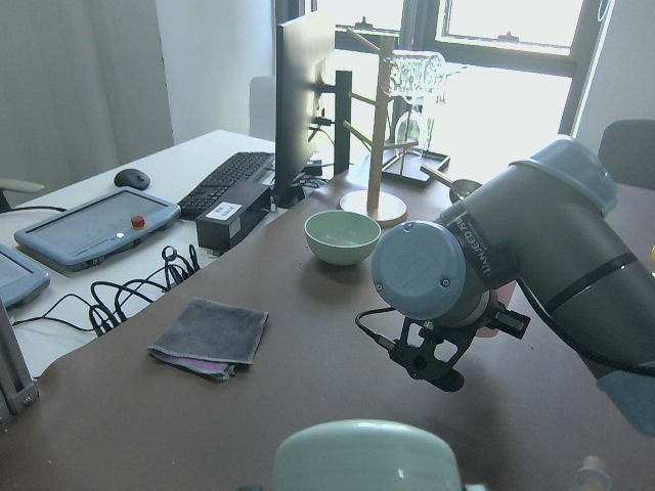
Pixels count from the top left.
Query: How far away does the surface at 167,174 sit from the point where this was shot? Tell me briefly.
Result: Close to 55.0 inches.
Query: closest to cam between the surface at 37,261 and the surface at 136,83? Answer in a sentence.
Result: The surface at 37,261 is nearer.
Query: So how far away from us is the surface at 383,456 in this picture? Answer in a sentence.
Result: I'd estimate 4.9 inches.
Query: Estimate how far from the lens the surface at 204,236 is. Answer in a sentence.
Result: It's about 41.0 inches away.
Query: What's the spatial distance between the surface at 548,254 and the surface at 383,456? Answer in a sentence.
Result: The distance is about 11.6 inches.
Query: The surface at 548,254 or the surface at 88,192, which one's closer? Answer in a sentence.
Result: The surface at 548,254 sits closer.
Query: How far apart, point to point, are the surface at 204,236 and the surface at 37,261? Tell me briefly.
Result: ~13.3 inches
